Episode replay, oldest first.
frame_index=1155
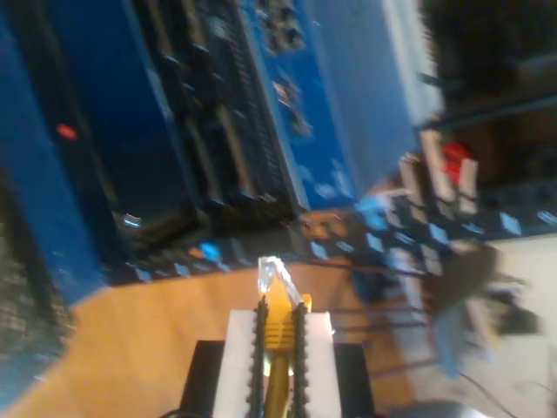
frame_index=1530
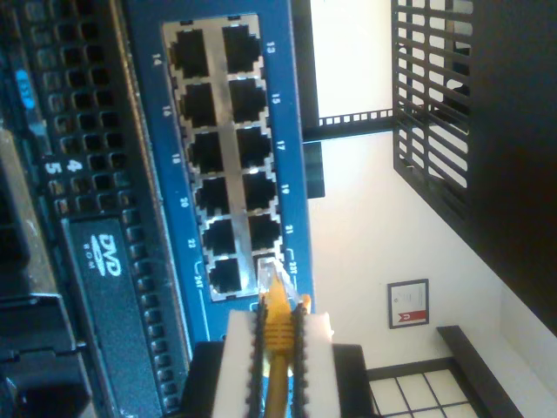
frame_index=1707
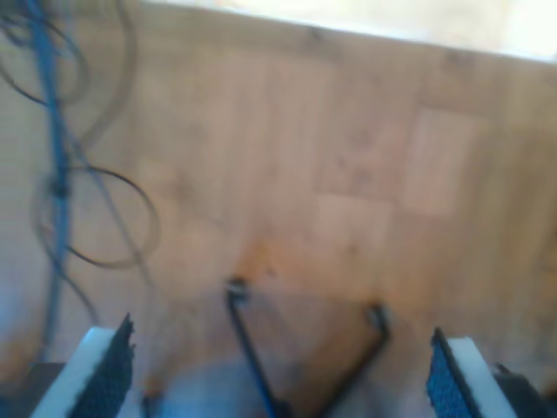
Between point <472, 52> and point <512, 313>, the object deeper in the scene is point <512, 313>.
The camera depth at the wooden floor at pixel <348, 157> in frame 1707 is 425 mm.
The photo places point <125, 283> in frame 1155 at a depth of 496 mm.
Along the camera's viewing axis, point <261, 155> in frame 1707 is 417 mm out.
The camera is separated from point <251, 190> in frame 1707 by 428 mm.
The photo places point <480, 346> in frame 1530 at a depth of 3435 mm.
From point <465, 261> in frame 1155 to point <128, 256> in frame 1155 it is 1730 mm.
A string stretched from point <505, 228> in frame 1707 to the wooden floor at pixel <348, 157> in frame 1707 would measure 155 mm.
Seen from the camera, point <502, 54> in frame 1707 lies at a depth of 396 mm.
